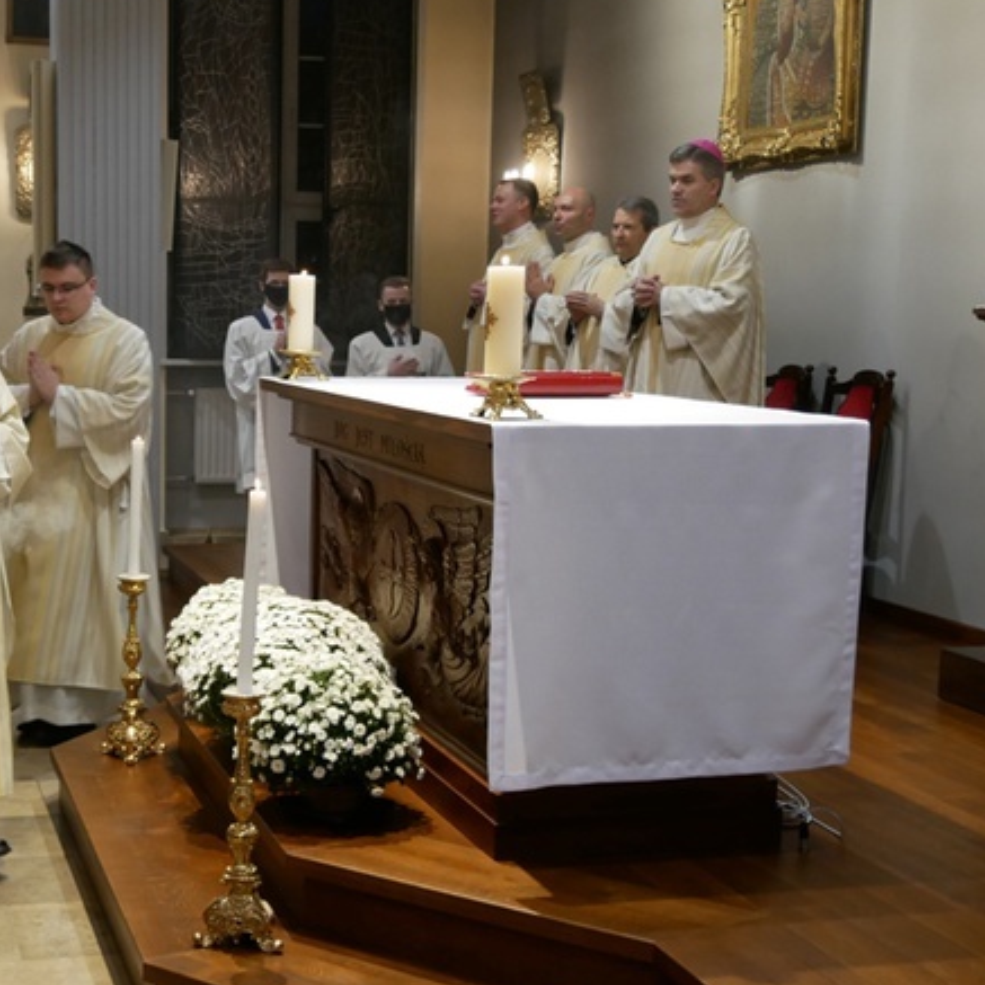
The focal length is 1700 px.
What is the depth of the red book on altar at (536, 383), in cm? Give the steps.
Opposite edges: (467, 384), (623, 383)
Actual size ≈ 40.0 cm
Size in the image = √((623 − 467)² + (384 − 383)²) = 156 px
Depth = focal length × actual size / size in the image = 1700 × 40.0 / 156 = 435.9 cm
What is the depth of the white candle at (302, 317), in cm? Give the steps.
Opposite edges: (303, 270), (302, 353)
Actual size ≈ 24.0 cm
Size in the image = √((303 − 302)² + (353 − 270)²) = 83 px
Depth = focal length × actual size / size in the image = 1700 × 24.0 / 83 = 491.6 cm
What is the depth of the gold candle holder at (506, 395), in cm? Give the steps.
Opposite edges: (474, 415), (540, 413)
Actual size ≈ 14.3 cm
Size in the image = √((540 − 474)² + (415 − 413)²) = 66 px
Depth = focal length × actual size / size in the image = 1700 × 14.3 / 66 = 368.3 cm
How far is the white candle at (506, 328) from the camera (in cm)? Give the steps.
Opposite edges: (506, 263), (503, 379)
Actual size ≈ 24.9 cm
Size in the image = √((506 − 503)² + (379 − 263)²) = 116 px
Depth = focal length × actual size / size in the image = 1700 × 24.9 / 116 = 364.9 cm
